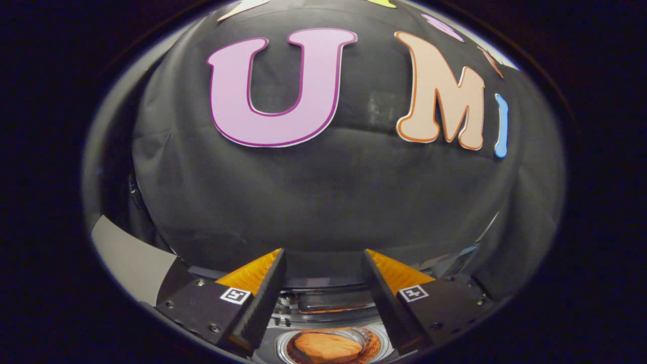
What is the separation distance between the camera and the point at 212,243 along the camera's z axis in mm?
442

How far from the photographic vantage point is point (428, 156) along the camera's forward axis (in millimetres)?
304

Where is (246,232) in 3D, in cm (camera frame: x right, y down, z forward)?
(-23.2, 14.5, 42.1)

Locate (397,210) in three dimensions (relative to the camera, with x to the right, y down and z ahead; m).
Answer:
(0.169, 0.060, 0.376)

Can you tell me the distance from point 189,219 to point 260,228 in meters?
0.272

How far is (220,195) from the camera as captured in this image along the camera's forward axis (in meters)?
0.360

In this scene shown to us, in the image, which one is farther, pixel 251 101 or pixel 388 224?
pixel 388 224

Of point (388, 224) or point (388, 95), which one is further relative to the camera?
point (388, 224)

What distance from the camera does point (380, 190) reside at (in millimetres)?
346

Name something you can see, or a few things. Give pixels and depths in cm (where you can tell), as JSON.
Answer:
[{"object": "flat pale grey panel", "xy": [129, 258]}, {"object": "orange cloth", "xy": [323, 347]}, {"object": "dark glossy slab", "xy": [328, 301]}, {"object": "black cloth wall", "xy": [323, 202], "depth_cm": 36.1}]

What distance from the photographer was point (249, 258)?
475mm

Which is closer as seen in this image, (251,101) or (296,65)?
(296,65)

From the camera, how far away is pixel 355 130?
274 millimetres

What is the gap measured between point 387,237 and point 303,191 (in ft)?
0.902

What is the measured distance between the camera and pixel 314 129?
0.885 ft

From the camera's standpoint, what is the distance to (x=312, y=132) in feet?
0.895

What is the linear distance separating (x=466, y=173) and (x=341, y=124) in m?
0.378

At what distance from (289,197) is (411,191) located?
277 mm
